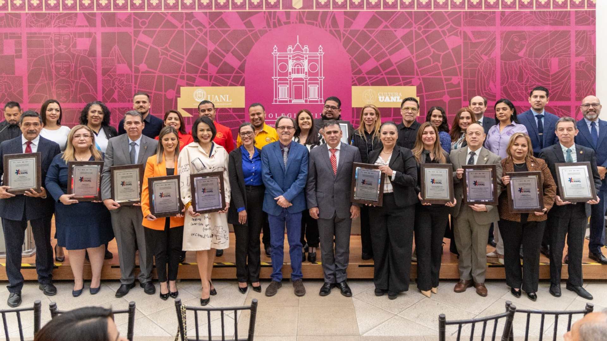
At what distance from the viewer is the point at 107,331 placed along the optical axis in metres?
1.09

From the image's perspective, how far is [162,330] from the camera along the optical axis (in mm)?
3236

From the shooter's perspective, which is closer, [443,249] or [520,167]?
[520,167]

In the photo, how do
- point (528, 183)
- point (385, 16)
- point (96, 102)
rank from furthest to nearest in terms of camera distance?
point (385, 16) → point (96, 102) → point (528, 183)

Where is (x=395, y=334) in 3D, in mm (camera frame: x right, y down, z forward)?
(782, 1401, 3137)

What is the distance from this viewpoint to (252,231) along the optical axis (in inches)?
152

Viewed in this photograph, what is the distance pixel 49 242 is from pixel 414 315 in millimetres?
3880

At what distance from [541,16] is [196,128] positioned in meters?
6.01

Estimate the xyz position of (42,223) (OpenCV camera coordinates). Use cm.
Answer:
(-274, 55, 387)

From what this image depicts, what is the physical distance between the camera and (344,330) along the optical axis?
3.19 meters

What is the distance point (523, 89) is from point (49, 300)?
7318 millimetres

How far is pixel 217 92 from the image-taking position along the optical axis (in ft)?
20.8

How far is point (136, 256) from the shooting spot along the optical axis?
467 centimetres

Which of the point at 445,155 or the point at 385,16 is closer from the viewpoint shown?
the point at 445,155

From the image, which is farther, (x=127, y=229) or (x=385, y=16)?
(x=385, y=16)

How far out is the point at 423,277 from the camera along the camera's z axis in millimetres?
3857

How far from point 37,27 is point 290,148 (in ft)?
17.8

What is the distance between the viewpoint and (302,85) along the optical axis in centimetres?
636

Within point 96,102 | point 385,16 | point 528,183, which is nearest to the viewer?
point 528,183

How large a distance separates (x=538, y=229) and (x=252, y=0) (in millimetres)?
5299

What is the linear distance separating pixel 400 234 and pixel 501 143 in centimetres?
170

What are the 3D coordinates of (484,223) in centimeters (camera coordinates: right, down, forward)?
(187, 55, 382)

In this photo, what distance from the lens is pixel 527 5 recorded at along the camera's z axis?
6.12 m
